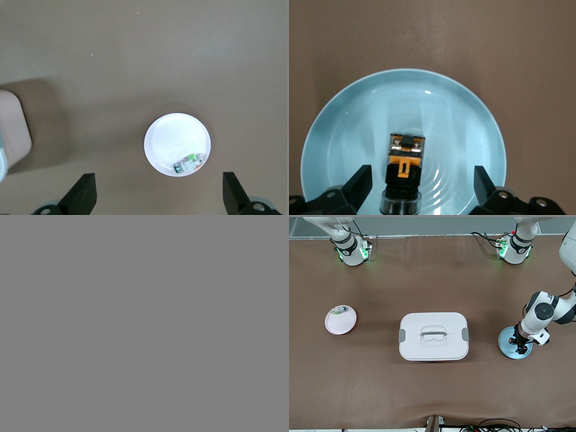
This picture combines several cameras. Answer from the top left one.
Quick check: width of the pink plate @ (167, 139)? Around 0.187 m.
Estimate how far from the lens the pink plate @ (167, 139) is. Around 0.609 m.
